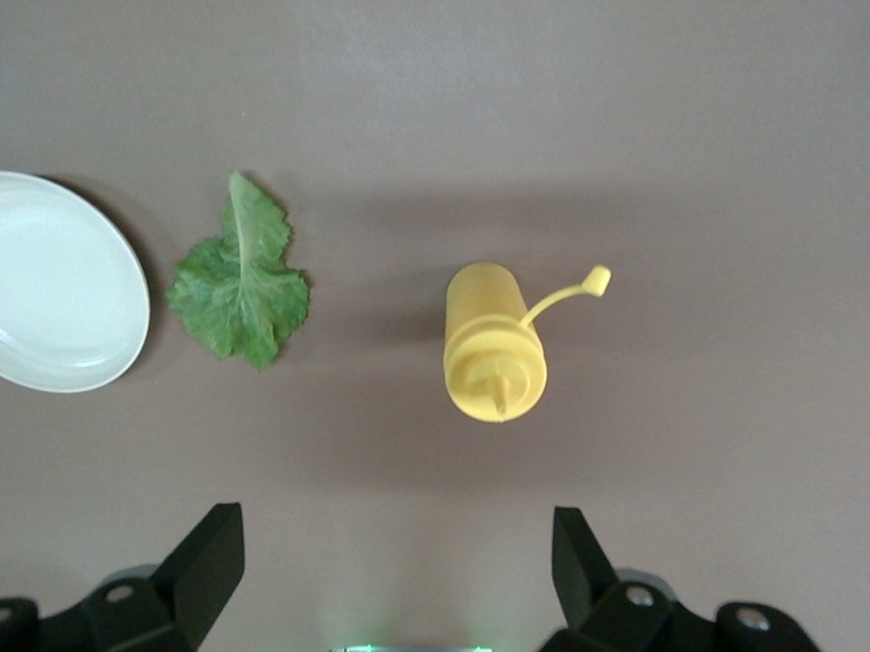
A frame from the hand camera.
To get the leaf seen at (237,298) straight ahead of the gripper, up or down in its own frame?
Up

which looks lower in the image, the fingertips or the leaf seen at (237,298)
The fingertips

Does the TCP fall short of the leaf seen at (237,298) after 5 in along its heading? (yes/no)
Yes

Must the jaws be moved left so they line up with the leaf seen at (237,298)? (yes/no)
Yes

